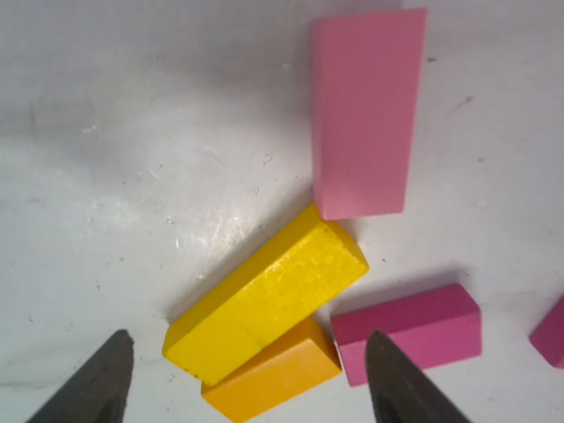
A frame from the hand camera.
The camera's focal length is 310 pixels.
[INFO] hand lateral shift for the pink block seen at (365, 48): right: 3 centimetres
[INFO] the long yellow block seen at (310, 260) alignment move from the gripper axis: right: 2 centimetres / up: 1 centimetre
[INFO] distance from fingertips to the orange block seen at (298, 361): 5 centimetres
[INFO] forward distance from fingertips along the tool axis to the pink block seen at (365, 48): 3 centimetres
